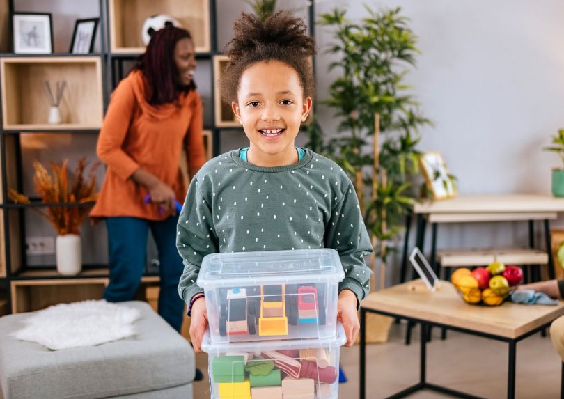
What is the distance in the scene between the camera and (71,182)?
3.86 meters

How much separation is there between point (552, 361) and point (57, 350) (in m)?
2.28

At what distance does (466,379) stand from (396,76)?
4.91ft

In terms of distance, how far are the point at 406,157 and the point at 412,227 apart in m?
0.67

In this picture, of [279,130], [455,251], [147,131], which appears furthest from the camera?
[455,251]

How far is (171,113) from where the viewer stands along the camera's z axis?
3073mm

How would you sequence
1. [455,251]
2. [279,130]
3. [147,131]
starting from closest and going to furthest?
1. [279,130]
2. [147,131]
3. [455,251]

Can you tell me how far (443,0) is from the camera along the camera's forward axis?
154 inches

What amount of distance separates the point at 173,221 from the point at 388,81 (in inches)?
50.5

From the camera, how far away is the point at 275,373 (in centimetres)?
109

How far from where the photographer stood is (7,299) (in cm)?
374

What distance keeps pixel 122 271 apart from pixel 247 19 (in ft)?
6.45

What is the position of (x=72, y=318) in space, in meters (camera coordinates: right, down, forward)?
(-0.76, 0.44, 2.55)

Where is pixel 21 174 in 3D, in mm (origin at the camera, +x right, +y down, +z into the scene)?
(-1440, -139, 3868)

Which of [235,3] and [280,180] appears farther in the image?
[235,3]

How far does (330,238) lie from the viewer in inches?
53.5

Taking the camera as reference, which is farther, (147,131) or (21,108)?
(21,108)

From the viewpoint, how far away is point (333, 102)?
11.5ft

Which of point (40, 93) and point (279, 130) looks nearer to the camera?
point (279, 130)

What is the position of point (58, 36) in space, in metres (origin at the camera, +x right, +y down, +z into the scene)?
(-1.22, -0.89, 3.79)

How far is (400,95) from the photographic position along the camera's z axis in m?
3.95

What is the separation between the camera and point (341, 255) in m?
1.36

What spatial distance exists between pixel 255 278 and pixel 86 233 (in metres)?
3.03
